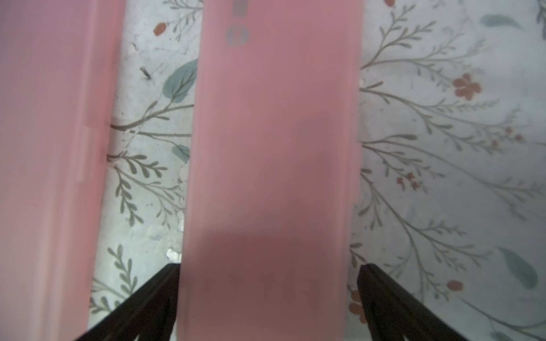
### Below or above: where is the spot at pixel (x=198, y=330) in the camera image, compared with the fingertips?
below

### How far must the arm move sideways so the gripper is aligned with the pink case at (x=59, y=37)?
left 124 mm

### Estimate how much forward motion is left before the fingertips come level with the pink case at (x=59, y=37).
approx. 68 mm

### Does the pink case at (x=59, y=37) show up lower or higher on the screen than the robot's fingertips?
higher

